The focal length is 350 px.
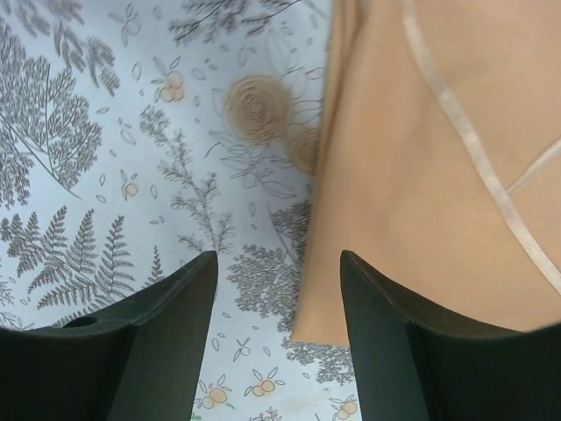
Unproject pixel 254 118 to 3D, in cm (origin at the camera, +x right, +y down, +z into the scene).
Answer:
(-1.6, -5.7, 20.4)

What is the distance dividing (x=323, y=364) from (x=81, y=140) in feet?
0.705

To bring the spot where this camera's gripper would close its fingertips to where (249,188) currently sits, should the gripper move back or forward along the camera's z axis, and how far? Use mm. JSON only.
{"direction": "forward", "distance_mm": 64}

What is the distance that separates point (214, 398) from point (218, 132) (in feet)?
0.612

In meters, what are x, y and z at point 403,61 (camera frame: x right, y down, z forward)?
(0.070, -0.087, 0.195)

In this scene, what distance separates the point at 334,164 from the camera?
209 millimetres

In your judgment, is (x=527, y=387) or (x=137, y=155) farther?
(x=137, y=155)

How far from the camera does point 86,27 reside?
0.644ft

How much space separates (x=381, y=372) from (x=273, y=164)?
0.474 feet

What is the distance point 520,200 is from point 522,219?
13 millimetres

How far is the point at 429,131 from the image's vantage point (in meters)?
0.203

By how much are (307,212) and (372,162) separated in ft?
0.163

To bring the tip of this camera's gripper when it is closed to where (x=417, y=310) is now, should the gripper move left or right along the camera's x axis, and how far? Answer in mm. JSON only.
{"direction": "right", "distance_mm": 34}

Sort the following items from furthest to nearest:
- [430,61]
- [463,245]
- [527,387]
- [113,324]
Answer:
[463,245], [430,61], [113,324], [527,387]

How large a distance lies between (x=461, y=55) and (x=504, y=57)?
2.4 cm

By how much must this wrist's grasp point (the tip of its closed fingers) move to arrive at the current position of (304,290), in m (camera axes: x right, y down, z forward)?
(0.017, 0.031, 0.076)

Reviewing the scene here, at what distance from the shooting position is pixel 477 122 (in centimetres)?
20.1

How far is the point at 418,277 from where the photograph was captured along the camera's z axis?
22.3 cm

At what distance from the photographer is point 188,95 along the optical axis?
0.665ft

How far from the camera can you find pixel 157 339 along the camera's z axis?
0.257 ft

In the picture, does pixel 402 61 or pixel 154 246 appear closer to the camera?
pixel 402 61

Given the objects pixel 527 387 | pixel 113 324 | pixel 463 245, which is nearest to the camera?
pixel 527 387

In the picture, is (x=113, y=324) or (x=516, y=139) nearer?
(x=113, y=324)

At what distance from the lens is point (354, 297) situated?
11.9 cm

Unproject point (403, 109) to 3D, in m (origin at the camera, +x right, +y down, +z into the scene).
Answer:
(0.072, -0.062, 0.201)

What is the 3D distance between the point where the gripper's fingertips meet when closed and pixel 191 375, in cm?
5.8

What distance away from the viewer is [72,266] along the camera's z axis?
22.7 cm
